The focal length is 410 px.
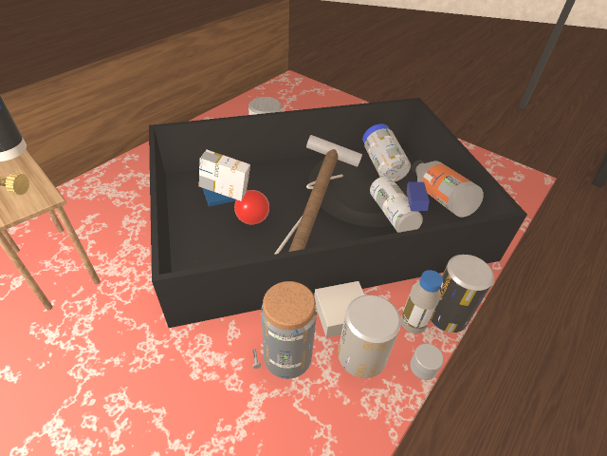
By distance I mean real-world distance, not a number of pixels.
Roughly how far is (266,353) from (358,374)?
0.136 metres

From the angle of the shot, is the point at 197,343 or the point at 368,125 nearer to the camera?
the point at 197,343

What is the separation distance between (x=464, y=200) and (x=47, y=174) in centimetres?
83.3

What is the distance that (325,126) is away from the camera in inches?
36.69

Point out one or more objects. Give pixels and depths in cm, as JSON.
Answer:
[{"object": "can", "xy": [368, 335], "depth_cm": 52.8}, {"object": "jar", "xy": [288, 329], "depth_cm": 50.1}, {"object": "hammer", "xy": [321, 184], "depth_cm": 78.1}]

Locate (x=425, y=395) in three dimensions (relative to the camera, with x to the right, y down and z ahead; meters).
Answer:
(0.173, 0.238, 0.589)

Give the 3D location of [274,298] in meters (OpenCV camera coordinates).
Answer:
(-0.036, 0.089, 0.518)

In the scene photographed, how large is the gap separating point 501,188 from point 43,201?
72.3 cm

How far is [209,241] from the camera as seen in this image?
77.3 cm

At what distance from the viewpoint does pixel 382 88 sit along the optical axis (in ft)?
8.303

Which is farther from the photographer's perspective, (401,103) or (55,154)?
(401,103)

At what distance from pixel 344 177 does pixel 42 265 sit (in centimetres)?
60.9

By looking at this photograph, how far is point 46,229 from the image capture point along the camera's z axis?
78.3 centimetres

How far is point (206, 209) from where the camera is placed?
2.737ft

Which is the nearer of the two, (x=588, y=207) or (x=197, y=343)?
(x=197, y=343)

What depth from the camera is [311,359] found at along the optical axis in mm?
609

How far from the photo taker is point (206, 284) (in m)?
0.596

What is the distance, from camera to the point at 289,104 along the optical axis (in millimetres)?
1149
